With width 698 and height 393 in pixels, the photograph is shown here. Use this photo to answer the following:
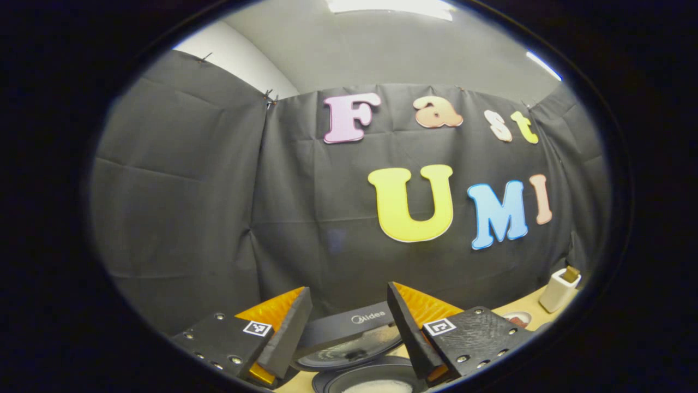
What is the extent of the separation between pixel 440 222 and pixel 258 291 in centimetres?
86.3

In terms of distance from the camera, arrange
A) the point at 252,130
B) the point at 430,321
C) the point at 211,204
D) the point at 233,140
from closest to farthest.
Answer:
the point at 430,321, the point at 211,204, the point at 233,140, the point at 252,130

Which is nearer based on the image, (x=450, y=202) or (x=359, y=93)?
(x=450, y=202)

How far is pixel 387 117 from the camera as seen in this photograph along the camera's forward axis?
0.781m

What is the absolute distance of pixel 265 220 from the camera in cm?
72.2

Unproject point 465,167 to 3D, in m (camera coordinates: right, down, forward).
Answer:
(0.519, -0.152, 0.649)

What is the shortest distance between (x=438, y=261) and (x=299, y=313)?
649 mm

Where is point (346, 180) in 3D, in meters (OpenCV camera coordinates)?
(-0.016, -0.080, 0.727)

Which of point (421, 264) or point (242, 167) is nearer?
point (421, 264)

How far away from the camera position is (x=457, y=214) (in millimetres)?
615

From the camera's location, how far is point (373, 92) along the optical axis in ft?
2.753

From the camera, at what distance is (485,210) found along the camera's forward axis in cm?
58.4

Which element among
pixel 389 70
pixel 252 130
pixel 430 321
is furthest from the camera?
pixel 389 70

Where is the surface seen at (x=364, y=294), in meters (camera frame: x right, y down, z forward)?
(0.060, 0.451, 0.612)

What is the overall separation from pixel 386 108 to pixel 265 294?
1.238 m

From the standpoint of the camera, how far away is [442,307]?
3.58 inches

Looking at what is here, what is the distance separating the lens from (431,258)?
0.597 metres

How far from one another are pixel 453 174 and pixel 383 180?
318 mm

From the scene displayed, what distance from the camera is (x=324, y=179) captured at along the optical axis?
0.745 m

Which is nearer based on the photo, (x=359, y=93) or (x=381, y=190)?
(x=381, y=190)

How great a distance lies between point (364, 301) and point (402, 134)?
0.855 m

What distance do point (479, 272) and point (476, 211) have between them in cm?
31.2

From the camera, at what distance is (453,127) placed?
0.702 metres
